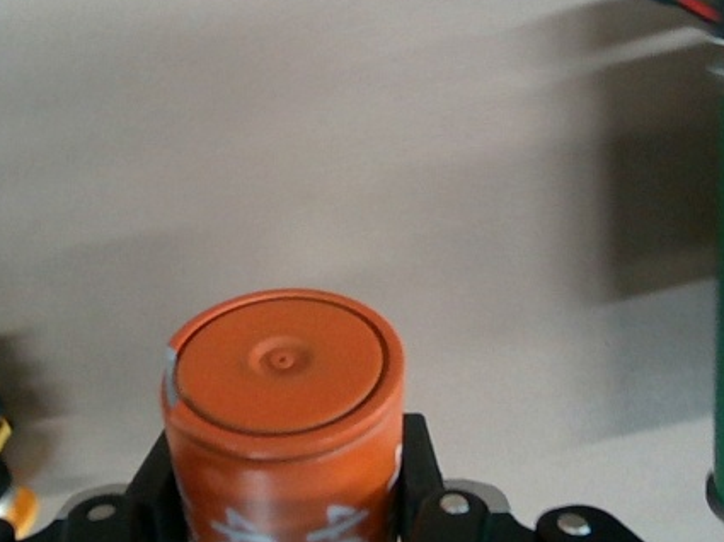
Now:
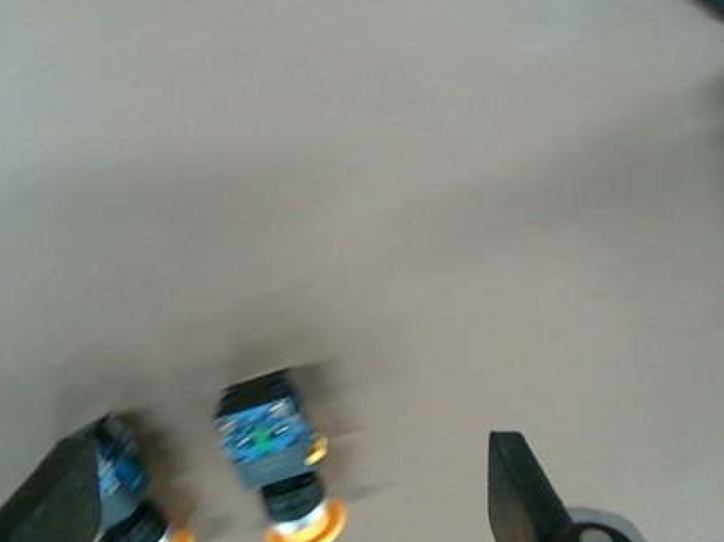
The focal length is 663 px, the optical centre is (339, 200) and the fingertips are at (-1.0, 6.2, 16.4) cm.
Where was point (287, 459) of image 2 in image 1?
out of view
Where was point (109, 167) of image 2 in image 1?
out of view
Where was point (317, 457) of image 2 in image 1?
out of view
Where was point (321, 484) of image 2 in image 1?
[8, 478]
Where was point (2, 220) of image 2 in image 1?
out of view
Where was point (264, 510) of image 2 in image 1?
out of view
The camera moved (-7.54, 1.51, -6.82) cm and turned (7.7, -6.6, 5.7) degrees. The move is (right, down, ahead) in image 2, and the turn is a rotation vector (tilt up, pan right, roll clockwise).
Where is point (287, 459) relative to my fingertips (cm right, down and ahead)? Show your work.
Match in image 1: out of view, so can't triangulate
Estimated depth: about 29.0 cm
Right of the camera = (x - centre x) * depth / focal length = (287 - 339) * 29.0 / 663 = -2.3 cm
Down from the camera = (y - centre y) * depth / focal length = (459 - 200) * 29.0 / 663 = 11.3 cm
From the fingertips = (right, down, depth) - fingertips = (-2.3, 11.3, 29.0) - (-1.0, 6.2, 16.4) = (-1.3, 5.1, 12.6) cm
If I closed now, would that point be between the fingertips? no
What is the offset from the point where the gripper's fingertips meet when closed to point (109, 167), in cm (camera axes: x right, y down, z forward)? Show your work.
Match in image 1: out of view, so can't triangulate
Estimated depth: about 28.5 cm
Right of the camera = (x - centre x) * depth / focal length = (109 - 339) * 28.5 / 663 = -9.9 cm
Down from the camera = (y - centre y) * depth / focal length = (167 - 200) * 28.5 / 663 = -1.4 cm
From the fingertips = (right, down, depth) - fingertips = (-9.9, -1.4, 28.5) - (-1.0, 6.2, 16.4) = (-8.9, -7.6, 12.1) cm
If I closed now, would that point be between the fingertips? no
